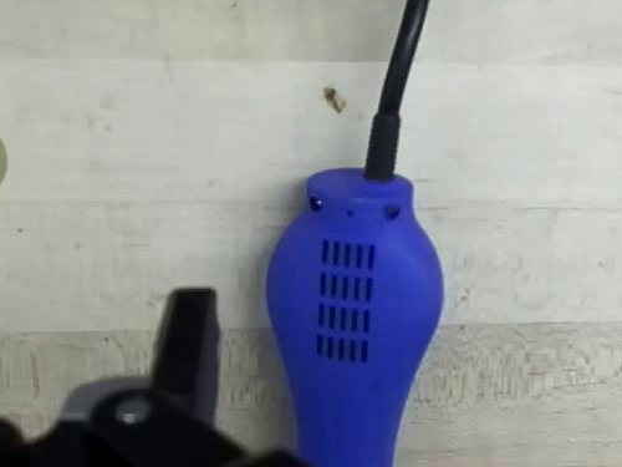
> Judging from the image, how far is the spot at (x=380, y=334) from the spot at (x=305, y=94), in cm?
around 8 cm
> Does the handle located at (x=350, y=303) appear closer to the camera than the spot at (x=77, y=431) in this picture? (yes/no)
no
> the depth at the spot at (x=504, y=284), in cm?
around 32 cm
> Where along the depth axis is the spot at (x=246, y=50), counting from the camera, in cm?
around 28 cm
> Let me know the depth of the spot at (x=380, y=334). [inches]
around 11 in
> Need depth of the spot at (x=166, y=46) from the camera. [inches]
around 11 in
